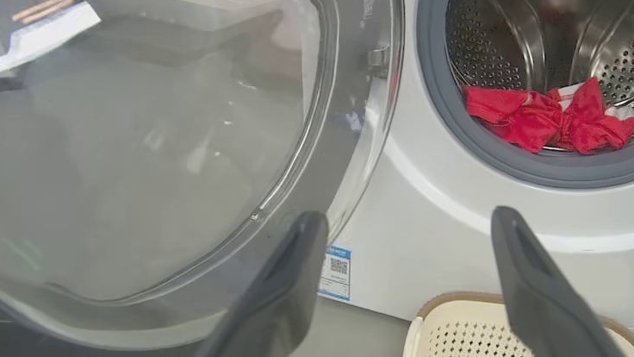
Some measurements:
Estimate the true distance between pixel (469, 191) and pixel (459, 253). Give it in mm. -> 87
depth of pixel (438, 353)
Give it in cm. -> 55.1
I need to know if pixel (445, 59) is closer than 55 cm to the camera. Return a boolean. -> true
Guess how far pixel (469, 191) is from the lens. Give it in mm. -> 481
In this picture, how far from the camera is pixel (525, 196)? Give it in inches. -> 17.8
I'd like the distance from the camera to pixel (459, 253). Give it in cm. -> 51.5
